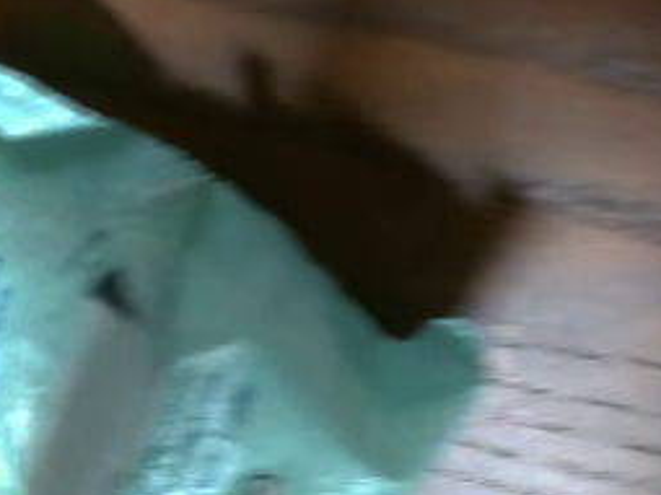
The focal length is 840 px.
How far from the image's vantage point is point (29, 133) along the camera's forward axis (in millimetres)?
100

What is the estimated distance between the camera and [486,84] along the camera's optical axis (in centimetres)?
9.1

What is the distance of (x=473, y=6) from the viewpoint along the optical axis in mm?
88

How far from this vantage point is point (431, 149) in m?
0.096

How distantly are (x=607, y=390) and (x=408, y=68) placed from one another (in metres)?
0.045

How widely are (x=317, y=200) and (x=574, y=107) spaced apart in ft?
0.106

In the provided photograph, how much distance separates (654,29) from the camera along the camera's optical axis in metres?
0.083

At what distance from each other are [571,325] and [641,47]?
1.27 inches

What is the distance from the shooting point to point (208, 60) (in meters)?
0.102

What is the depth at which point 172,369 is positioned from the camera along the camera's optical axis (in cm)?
8.8

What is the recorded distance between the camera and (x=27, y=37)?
110 millimetres

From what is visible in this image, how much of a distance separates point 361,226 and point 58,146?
0.037 metres

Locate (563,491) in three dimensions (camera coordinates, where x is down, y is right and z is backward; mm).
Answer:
(32, 31, -107)

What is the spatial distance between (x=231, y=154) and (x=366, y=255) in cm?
2.1

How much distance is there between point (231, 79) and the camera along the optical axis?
4.00 inches

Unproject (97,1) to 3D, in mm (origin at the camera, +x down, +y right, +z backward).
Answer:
(-29, -28, -104)

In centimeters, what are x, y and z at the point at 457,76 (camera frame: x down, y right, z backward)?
(-1.8, 1.4, -9.2)
